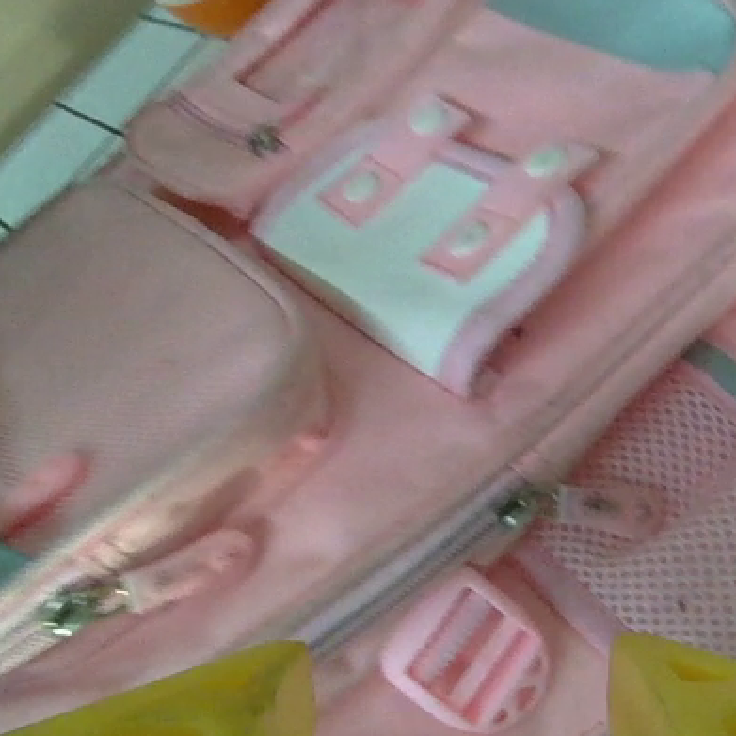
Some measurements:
the pink plastic buckle measured width: 0.04m.
range to the pink plastic buckle: 0.18m.
